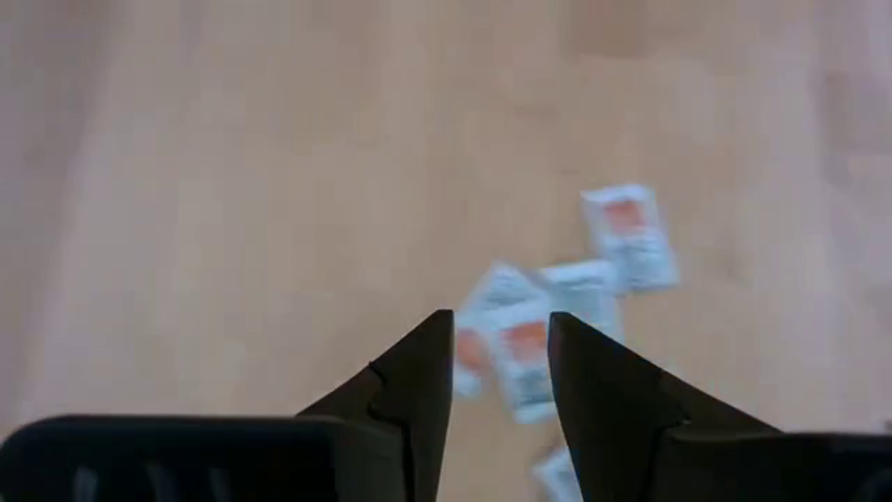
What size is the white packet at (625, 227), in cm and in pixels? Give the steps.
Actual span ≈ 5.4 cm
Endpoints: (613, 187), (646, 289)
Span in the image = √((646 - 613)² + (289 - 187)²) = 107 px
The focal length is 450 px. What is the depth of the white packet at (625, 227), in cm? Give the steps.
Depth = focal length · actual span / span in the image = 450 · 5.4 / 107 = 22.7 cm
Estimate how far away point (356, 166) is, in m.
0.23
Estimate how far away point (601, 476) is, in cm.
7.2
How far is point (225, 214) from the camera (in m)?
0.22
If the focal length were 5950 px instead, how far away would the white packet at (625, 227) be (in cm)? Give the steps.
Depth = focal length · actual span / span in the image = 5950 · 5.4 / 107 = 300.3 cm
